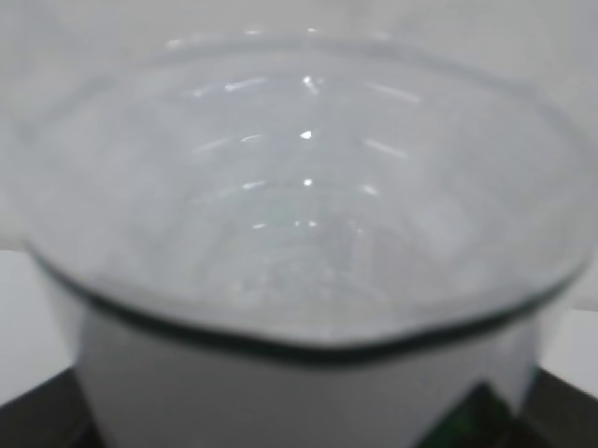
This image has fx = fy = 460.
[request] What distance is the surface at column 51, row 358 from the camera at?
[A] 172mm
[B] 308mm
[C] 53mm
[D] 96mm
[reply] B
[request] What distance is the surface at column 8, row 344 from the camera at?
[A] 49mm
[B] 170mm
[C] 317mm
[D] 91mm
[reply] C
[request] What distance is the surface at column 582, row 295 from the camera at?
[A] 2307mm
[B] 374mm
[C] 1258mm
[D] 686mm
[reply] B
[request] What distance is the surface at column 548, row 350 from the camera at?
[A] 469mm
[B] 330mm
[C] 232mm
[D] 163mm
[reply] B
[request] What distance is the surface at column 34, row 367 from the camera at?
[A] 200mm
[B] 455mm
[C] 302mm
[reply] C
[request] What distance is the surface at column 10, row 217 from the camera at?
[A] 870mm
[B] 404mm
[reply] B
